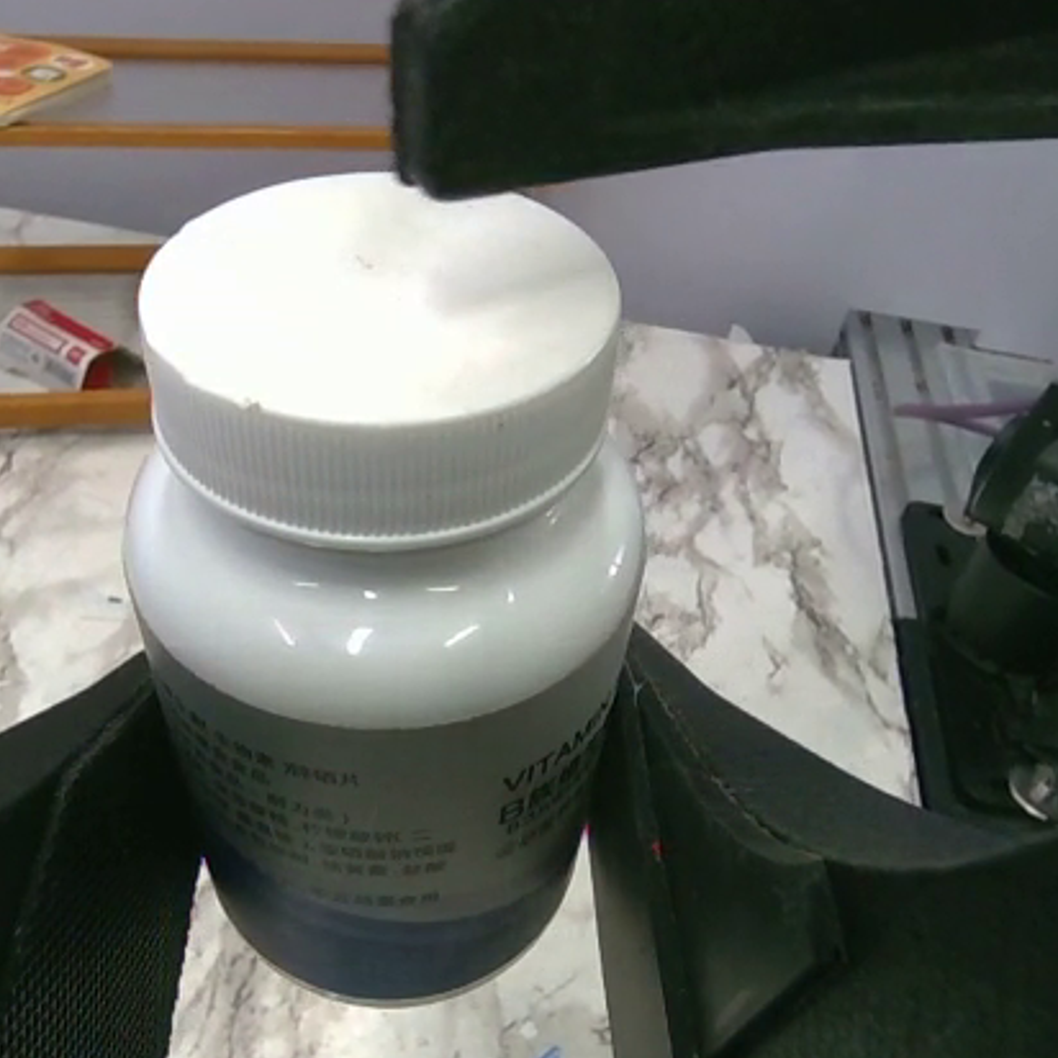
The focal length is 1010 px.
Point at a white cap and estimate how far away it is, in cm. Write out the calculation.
Location: (381, 360)
Edge pixels: (147, 360), (612, 360)
Size in pixels = 612 - 147 = 465 px
Real size ≈ 3.5 cm
Depth = focal length × real size / size in pixels = 1010 × 3.5 / 465 = 7.6 cm
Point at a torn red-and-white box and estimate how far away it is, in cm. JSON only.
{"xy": [39, 353], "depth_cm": 55.5}
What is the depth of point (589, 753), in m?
0.107
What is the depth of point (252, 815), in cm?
9.7
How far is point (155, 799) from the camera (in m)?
0.107
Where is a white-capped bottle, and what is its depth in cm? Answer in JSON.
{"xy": [386, 509], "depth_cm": 7.3}
